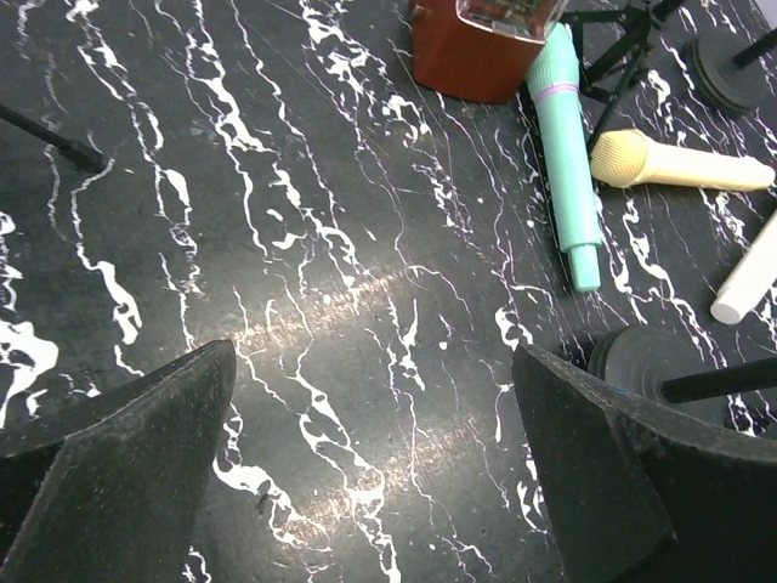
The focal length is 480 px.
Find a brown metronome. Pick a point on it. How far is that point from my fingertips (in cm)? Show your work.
Where the fingertips would meet: at (373, 353), depth ≈ 14.9 cm
Brown metronome: at (476, 47), depth ≈ 35.9 cm
Ahead = object depth − fingertip depth = 35.9 − 14.9 = 21.0 cm
Right of the fingertips ≈ 7.5 cm
Down from the fingertips ≈ -20.6 cm
Total distance = √(ahead² + right² + down²) = √(21.0² + 7.5² + (-20.6)²) = 30.4 cm
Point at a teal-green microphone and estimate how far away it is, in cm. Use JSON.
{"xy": [554, 73], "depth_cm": 39.9}
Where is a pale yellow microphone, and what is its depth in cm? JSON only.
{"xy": [627, 158], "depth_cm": 39.6}
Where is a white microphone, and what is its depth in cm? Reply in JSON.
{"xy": [754, 273], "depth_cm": 44.0}
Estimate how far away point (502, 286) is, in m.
0.374
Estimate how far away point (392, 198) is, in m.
0.361
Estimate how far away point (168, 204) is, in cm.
30.5
